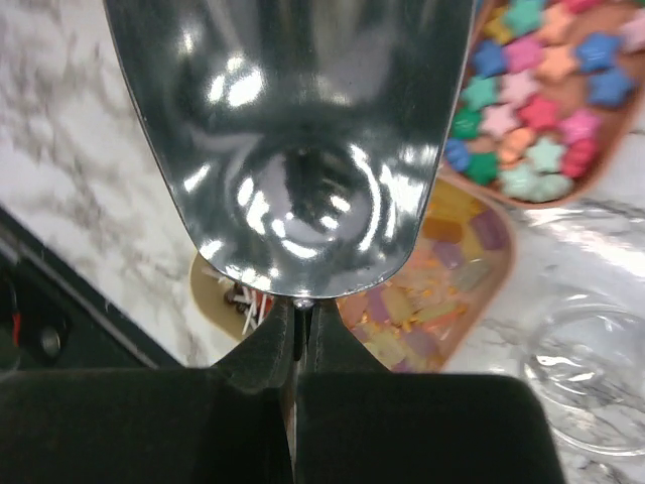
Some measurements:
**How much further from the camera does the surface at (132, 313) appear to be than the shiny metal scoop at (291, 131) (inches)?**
about 12.1in

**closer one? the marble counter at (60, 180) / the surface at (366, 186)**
the surface at (366, 186)

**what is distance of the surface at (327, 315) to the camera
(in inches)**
about 4.5in

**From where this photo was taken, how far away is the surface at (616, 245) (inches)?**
about 10.0in

